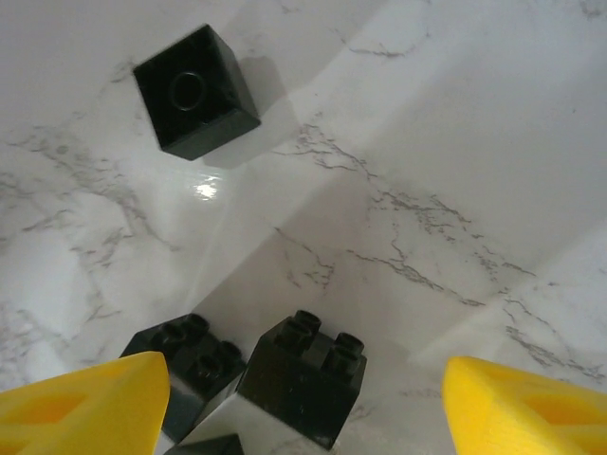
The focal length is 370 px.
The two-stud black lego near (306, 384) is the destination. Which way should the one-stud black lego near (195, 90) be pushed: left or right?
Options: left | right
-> right
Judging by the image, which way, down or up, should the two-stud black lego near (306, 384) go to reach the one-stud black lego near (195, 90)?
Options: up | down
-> up
